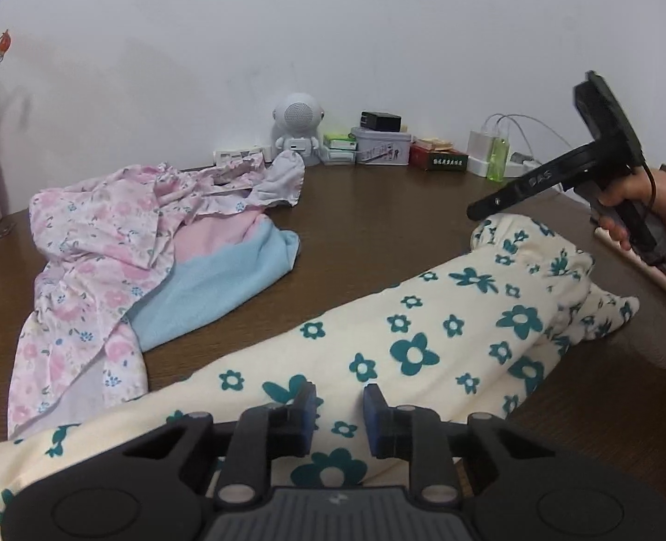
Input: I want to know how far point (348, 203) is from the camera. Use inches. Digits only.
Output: 17.0
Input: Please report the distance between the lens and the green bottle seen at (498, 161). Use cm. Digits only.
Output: 60.3
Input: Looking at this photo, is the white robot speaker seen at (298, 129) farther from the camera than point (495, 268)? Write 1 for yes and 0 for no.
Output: 1
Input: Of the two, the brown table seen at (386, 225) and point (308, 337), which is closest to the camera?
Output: point (308, 337)
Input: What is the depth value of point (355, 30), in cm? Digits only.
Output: 54.2
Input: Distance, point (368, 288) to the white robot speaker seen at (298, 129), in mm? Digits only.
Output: 402
